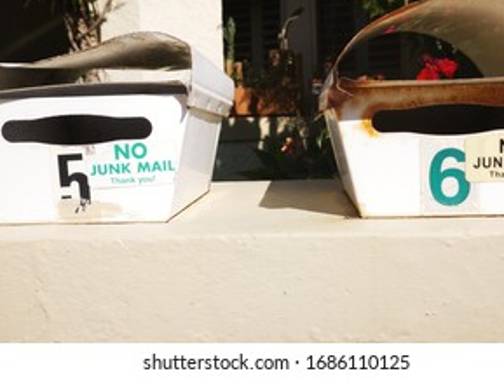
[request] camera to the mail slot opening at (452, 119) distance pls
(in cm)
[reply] That's 91.1 cm.
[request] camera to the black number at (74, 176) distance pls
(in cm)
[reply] That's 92.8 cm.
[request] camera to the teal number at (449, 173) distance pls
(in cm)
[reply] That's 88.8 cm.
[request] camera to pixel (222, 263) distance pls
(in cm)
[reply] That's 82.5 cm.
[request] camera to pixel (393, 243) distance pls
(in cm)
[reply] That's 80.5 cm.
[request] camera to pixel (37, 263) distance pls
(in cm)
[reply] That's 84.4 cm.
